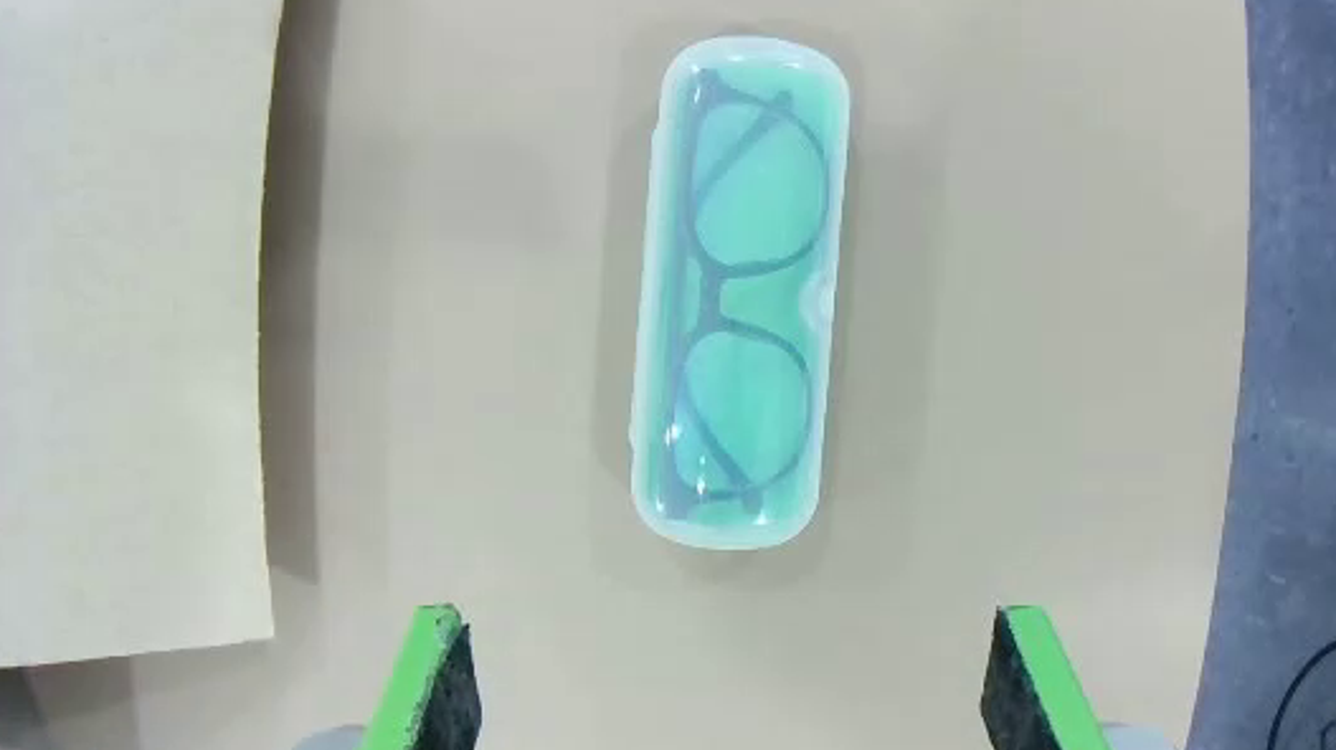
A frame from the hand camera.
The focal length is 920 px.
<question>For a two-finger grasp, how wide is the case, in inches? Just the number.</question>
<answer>2.4</answer>
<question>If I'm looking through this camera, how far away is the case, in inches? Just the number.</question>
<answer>11.0</answer>
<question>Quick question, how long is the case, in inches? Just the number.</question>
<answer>6.5</answer>
